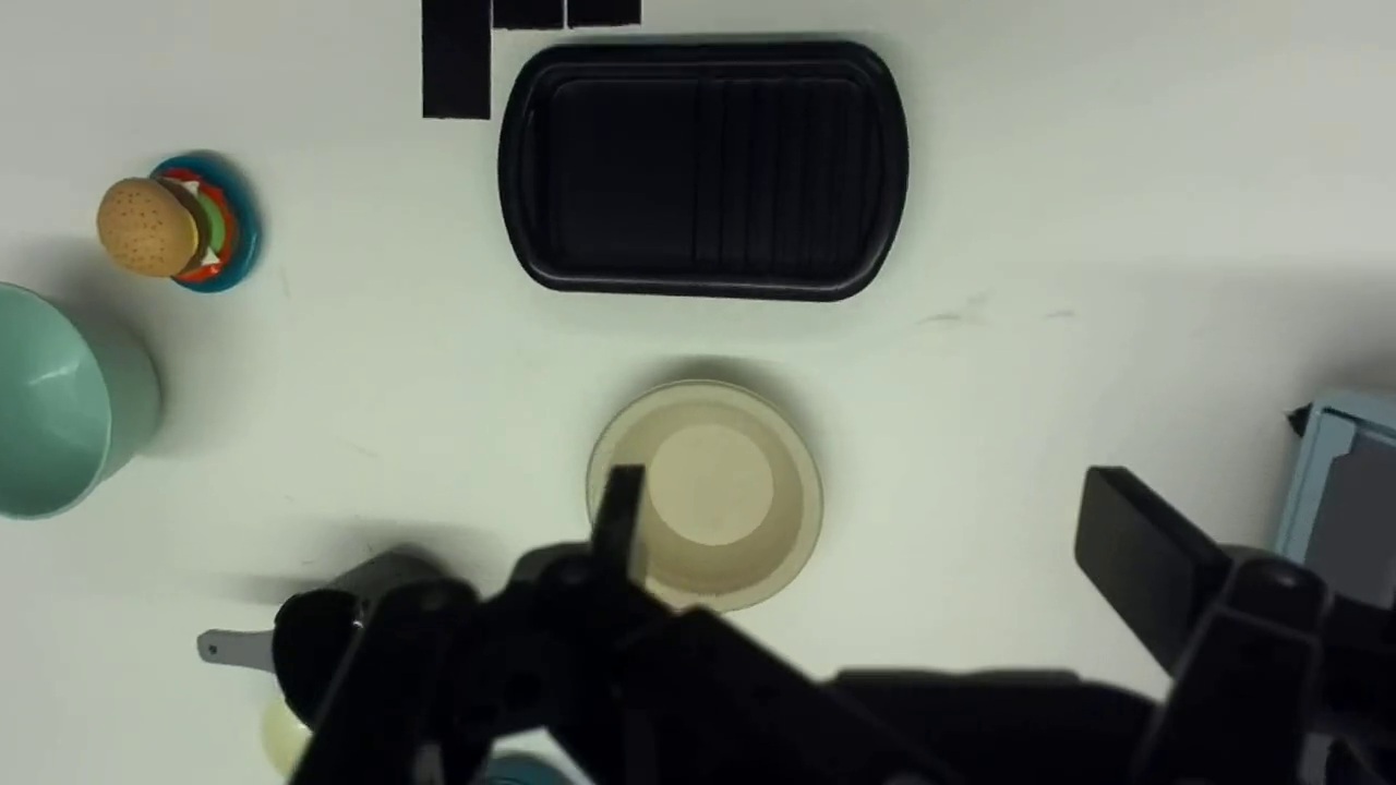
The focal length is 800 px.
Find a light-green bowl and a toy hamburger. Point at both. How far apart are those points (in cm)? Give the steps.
Light-green bowl: at (80, 388), depth ≈ 62.3 cm
Toy hamburger: at (177, 216), depth ≈ 54.4 cm
Gap across the image ≈ 17.2 cm
Depth gap = 62.3 − 54.4 = 7.9 cm
Total distance = √(gap across the image² + depth gap²) = √(17.2² + 7.9²) = 18.9 cm
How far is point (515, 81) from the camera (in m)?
0.519
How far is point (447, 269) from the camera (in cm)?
56.6
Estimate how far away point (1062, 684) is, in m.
0.096
